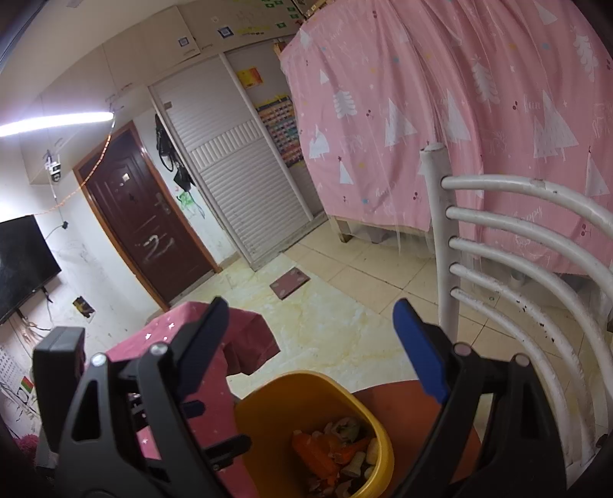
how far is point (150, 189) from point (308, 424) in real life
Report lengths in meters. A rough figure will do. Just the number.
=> 2.63
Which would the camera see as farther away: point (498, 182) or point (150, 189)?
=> point (150, 189)
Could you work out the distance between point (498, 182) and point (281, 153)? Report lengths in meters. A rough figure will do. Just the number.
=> 2.16
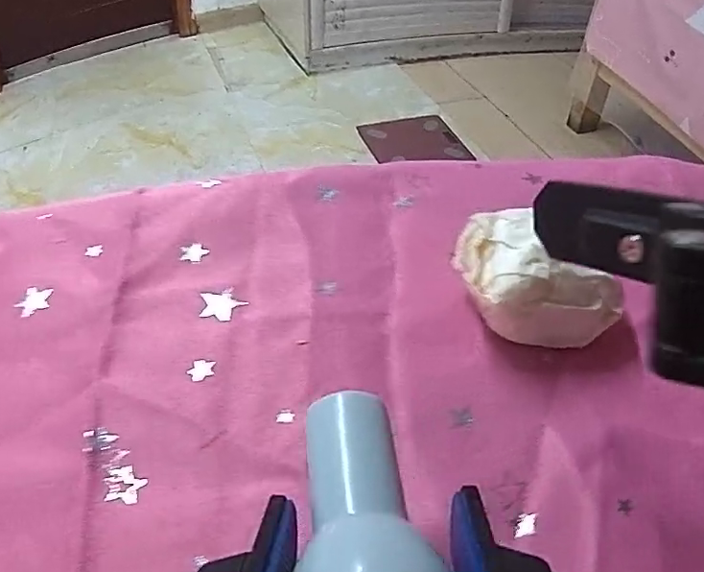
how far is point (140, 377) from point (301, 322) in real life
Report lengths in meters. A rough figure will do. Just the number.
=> 0.06
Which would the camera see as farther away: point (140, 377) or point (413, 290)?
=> point (413, 290)
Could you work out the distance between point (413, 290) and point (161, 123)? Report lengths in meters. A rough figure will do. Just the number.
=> 1.71
